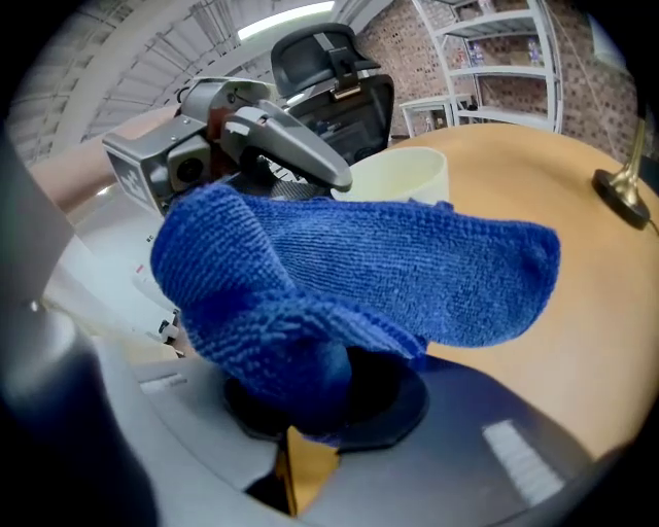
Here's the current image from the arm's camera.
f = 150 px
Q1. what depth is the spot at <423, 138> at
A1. 13 inches

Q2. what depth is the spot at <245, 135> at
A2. 3 inches

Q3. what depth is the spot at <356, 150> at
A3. 23 inches

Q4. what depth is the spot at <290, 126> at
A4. 4 inches

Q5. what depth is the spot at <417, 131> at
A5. 79 inches

